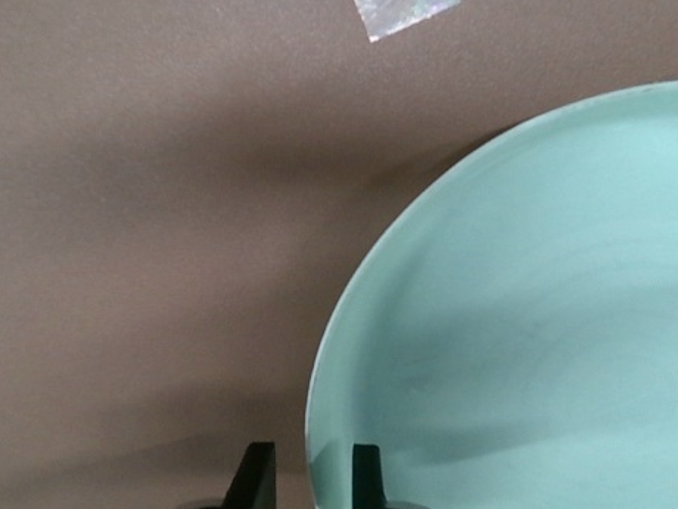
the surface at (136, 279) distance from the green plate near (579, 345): 12.4cm
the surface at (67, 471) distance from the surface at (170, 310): 6.4cm
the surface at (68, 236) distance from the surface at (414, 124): 9.5cm
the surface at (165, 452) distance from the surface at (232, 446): 2.0cm
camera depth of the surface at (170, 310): 15.8cm
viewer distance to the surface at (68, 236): 15.2cm
